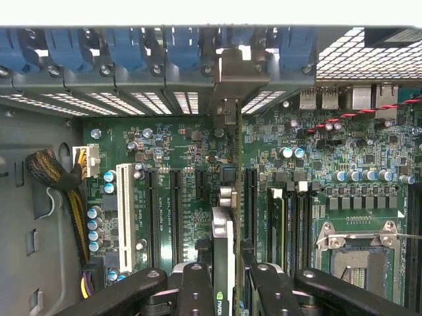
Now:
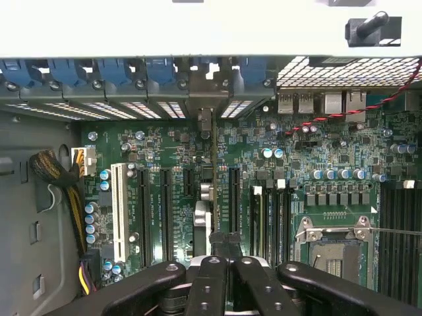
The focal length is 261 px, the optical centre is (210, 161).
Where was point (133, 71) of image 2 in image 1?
[149, 54]
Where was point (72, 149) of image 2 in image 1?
[74, 148]
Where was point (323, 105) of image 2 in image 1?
[350, 100]
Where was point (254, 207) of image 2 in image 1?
[273, 212]
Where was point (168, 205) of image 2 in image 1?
[178, 209]
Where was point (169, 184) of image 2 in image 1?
[179, 187]
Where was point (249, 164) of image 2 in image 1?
[267, 165]
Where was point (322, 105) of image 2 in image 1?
[348, 100]
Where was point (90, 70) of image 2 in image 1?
[97, 52]
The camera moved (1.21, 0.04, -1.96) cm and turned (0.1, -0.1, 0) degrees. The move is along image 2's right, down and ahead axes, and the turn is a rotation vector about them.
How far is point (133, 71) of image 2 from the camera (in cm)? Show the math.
Same point in image 1: (149, 54)
Lens distortion: small
With the camera's turn undone = (149, 54) rotated by (-0.1, 0.1, 0) degrees = (150, 55)
Parallax in x = 150 − 133 = 17 px
Pixels from centre = 150 − 210 = -60 px
Depth = (focal length × move right − pixels from centre × move ahead) / parallax = (261 × 1.21 − (-60) × (-1.96)) / 17 = (315.81 − 117.6) / 17 = 198.21 / 17 = 11.7 cm
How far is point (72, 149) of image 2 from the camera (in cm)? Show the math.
Same point in image 1: (74, 148)
Lens distortion: small
With the camera's turn undone = (74, 148) rotated by (-0.1, 0.1, 0) degrees = (75, 148)
Parallax in x = 75 − 72 = 3 px, too small to triangulate
Depth by eye ≈ 20.6 cm
